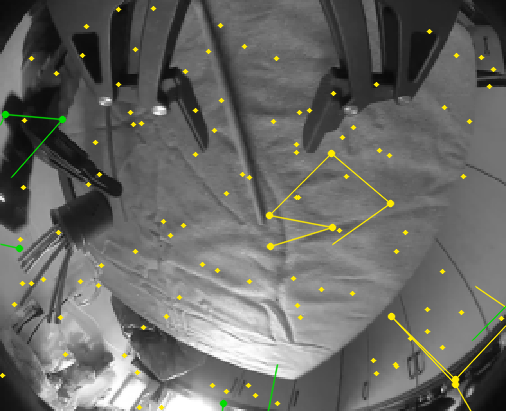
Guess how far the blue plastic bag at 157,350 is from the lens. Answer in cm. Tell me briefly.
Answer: That's 51.1 cm.
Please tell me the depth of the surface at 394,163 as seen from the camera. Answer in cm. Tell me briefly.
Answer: About 12.2 cm from the camera.
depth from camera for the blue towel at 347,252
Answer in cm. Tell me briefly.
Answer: I'd say 16.2 cm.
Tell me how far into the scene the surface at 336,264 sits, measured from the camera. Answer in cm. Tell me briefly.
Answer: Estimated at 17.1 cm.
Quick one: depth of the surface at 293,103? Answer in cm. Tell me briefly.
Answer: Roughly 13.1 cm from the viewpoint.
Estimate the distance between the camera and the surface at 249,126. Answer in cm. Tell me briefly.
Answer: Roughly 14.8 cm.
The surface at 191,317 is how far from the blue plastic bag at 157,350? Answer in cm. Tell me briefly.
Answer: Best guess: 49.7 cm.
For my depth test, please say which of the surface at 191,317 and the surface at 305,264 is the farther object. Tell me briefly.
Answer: The surface at 191,317 is the more distant one.
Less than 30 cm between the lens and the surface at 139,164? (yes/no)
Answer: Yes.
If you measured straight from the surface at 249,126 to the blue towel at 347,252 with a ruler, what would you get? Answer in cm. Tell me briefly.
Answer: Best guess: 14.1 cm.
